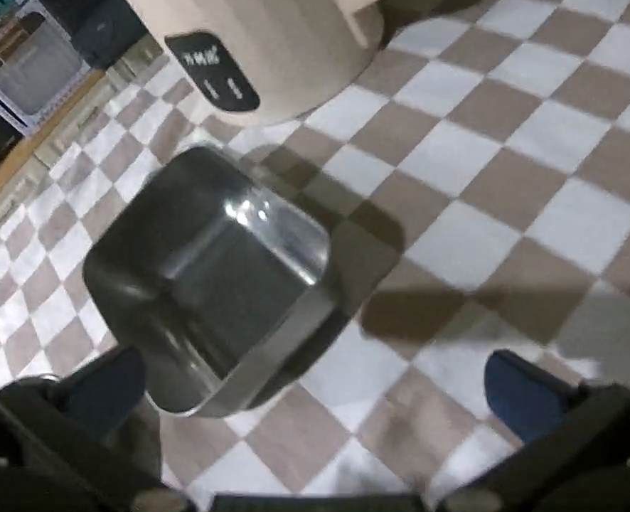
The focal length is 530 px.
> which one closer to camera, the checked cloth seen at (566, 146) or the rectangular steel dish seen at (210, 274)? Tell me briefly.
Should be the checked cloth.
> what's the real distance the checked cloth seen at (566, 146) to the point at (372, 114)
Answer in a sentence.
The distance is about 0.116 metres.
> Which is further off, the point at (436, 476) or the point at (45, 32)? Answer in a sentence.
The point at (45, 32) lies farther out.
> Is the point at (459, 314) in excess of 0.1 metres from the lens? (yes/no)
Yes
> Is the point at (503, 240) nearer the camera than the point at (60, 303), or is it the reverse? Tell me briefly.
Going with the point at (503, 240).
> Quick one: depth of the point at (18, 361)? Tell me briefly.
0.339 metres or so.
